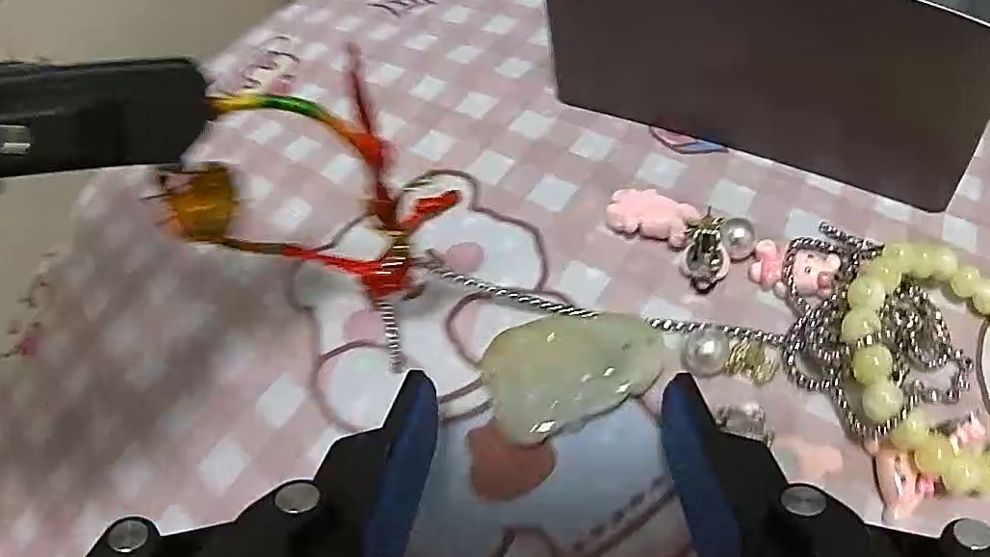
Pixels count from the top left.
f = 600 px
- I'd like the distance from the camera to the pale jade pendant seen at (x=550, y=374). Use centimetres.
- Depth: 13.7 centimetres.
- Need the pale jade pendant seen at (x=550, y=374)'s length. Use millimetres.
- It's 42 millimetres long.
